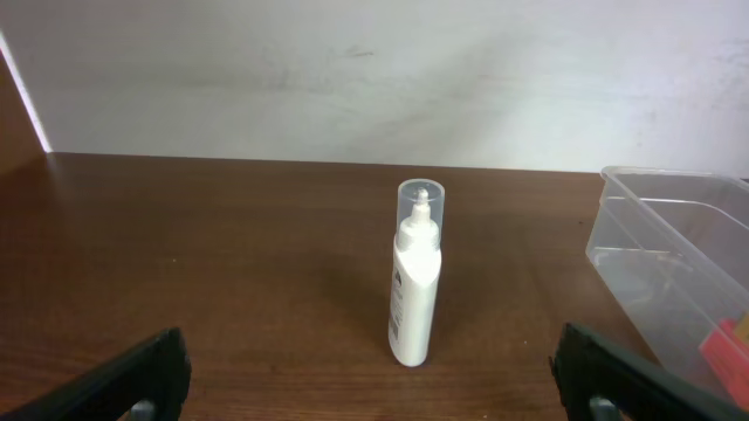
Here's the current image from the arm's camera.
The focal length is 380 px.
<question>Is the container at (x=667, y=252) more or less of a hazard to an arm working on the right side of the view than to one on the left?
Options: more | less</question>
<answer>more</answer>
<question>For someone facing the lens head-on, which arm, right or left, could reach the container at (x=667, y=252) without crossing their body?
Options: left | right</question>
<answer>left</answer>
